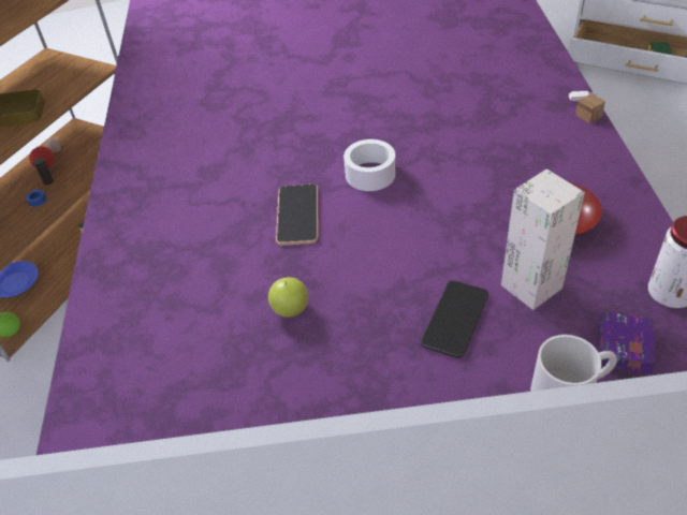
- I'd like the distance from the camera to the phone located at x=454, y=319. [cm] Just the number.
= 114.8
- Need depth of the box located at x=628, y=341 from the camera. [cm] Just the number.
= 107.5
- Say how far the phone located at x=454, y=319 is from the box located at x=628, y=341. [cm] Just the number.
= 25.9
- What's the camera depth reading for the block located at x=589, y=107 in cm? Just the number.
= 146.2
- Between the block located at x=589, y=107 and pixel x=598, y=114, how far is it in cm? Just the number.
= 3.3
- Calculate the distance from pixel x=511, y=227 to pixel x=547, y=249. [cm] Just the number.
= 6.6
